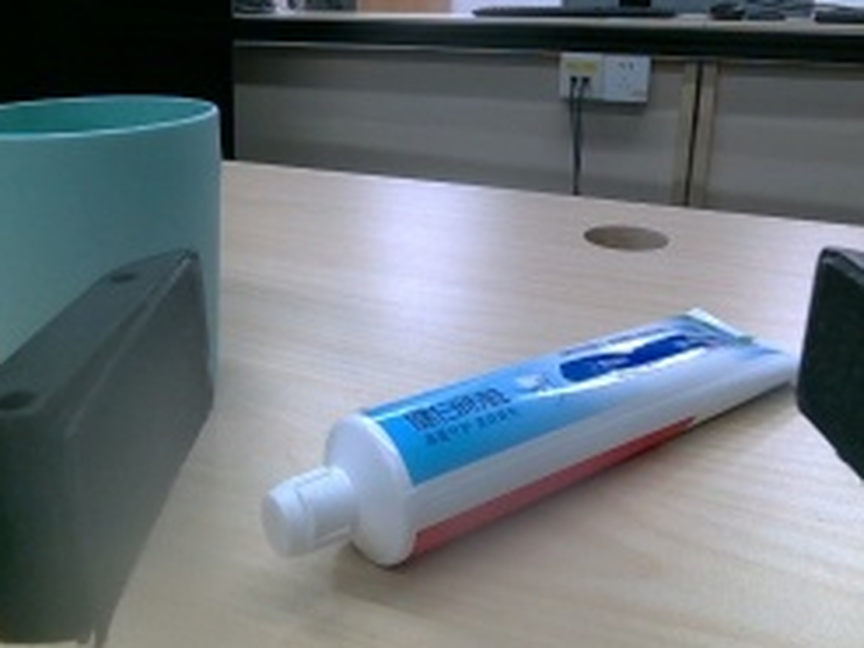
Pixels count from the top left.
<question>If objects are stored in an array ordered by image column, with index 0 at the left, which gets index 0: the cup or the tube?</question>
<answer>the cup</answer>
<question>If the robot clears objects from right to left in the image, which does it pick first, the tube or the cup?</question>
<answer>the tube</answer>
